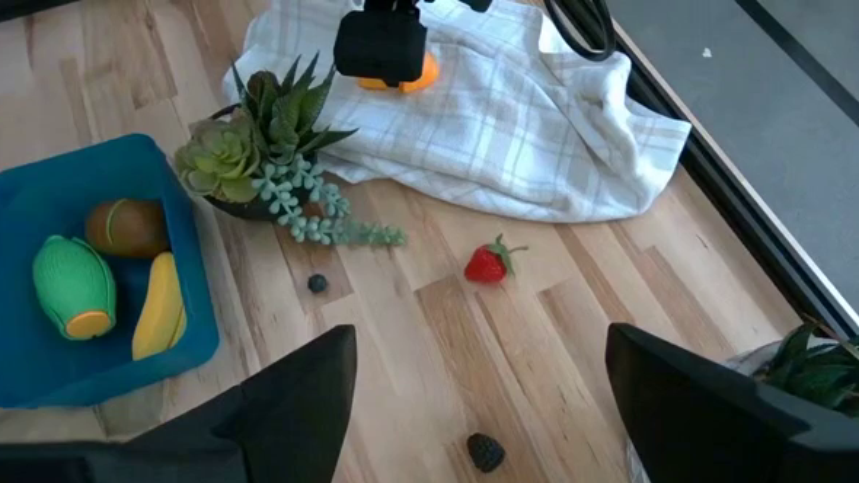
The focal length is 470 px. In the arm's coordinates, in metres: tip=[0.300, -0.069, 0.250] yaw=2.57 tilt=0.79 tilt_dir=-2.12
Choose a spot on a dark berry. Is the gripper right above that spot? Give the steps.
Dark berry: pixel (487, 453)
Where the gripper would land: (467, 439)
Error right in the image: about 0.013 m
Error up in the image: about -0.009 m
Image right, in the arm's axes = (cos(yaw), sin(yaw)) = (cos(2.57), sin(2.57)) = (-0.841, 0.541)
Image up, in the arm's axes = (-sin(yaw), cos(yaw)) = (-0.541, -0.841)
Move = error right * image right + error up * image up = 0.013 * (-0.841, 0.541) + (-0.009) * (-0.541, -0.841) = (-0.006, 0.015) m
New position = tip + move = (0.300, -0.069) + (-0.006, 0.015) = (0.294, -0.054) m
Length of the move = sqrt((-0.006)^2 + 0.015^2) = 0.016 m
Lined up (within 0.02 m)? 0.016 < 0.02, so yes
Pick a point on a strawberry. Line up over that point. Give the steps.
Strawberry: pixel (489, 262)
Where the gripper would land: (467, 439)
Error right in the image: about 0.019 m
Error up in the image: about 0.130 m
Image right, in the arm's axes = (cos(yaw), sin(yaw)) = (cos(2.57), sin(2.57)) = (-0.841, 0.541)
Image up, in the arm's axes = (-sin(yaw), cos(yaw)) = (-0.541, -0.841)
Move = error right * image right + error up * image up = 0.019 * (-0.841, 0.541) + 0.130 * (-0.541, -0.841) = (-0.086, -0.099) m
New position = tip + move = (0.300, -0.069) + (-0.086, -0.099) = (0.214, -0.168) m
Length of the move = sqrt((-0.086)^2 + (-0.099)^2) = 0.131 m
Already lined up (within 0.02 m)? 0.131 >= 0.02, so no
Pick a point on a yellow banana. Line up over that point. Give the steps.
Yellow banana: pixel (160, 326)
Where the gripper would land: (467, 439)
Error right in the image: about -0.226 m
Error up in the image: about 0.074 m
Image right, in the arm's axes = (cos(yaw), sin(yaw)) = (cos(2.57), sin(2.57)) = (-0.841, 0.541)
Image up, in the arm's axes = (-sin(yaw), cos(yaw)) = (-0.541, -0.841)
Move = error right * image right + error up * image up = -0.226 * (-0.841, 0.541) + 0.074 * (-0.541, -0.841) = (0.150, -0.184) m
New position = tip + move = (0.300, -0.069) + (0.150, -0.184) = (0.450, -0.253) m
Length of the move = sqrt(0.150^2 + (-0.184)^2) = 0.237 m
Already lined up (within 0.02 m)? 0.237 >= 0.02, so no
